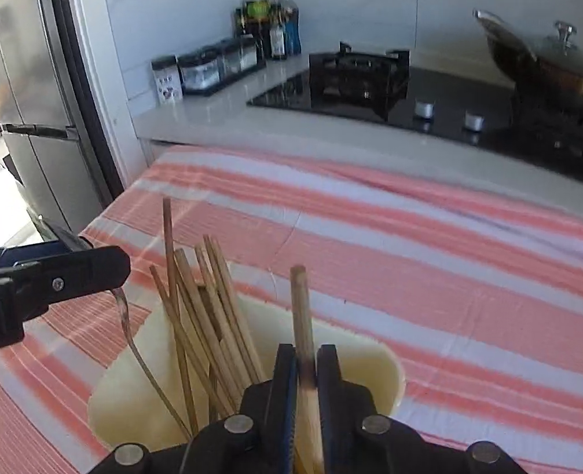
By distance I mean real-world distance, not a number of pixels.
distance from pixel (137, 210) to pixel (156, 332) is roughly 368 millimetres
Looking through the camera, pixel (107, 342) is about 340 millimetres away.
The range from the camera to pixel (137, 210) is 525 millimetres.
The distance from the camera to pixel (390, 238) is 425 millimetres.
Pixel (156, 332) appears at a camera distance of 209 millimetres.
